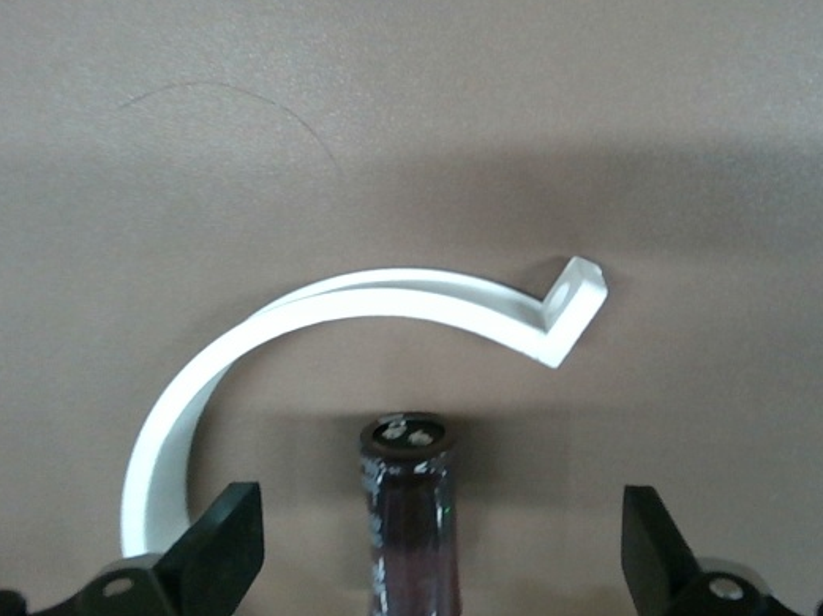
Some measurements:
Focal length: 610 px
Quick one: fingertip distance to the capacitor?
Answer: About 1.3 cm from the capacitor.
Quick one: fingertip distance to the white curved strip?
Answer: About 6.0 cm from the white curved strip.
